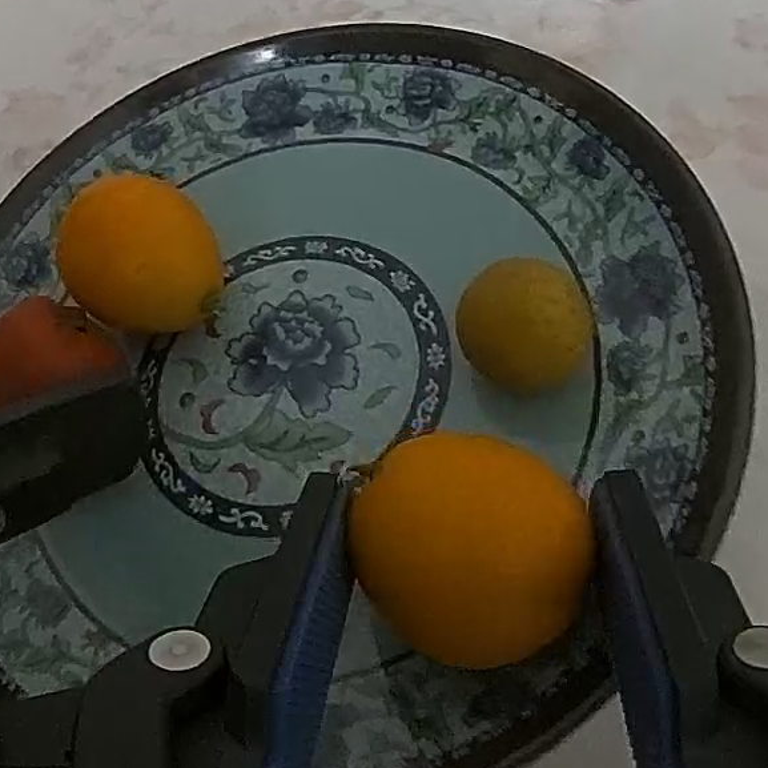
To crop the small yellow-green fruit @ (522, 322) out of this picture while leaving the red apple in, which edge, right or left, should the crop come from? right
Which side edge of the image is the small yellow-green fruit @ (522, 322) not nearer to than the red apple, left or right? left
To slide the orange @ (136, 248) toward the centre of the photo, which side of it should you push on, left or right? left
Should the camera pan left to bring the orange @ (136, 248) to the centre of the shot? yes
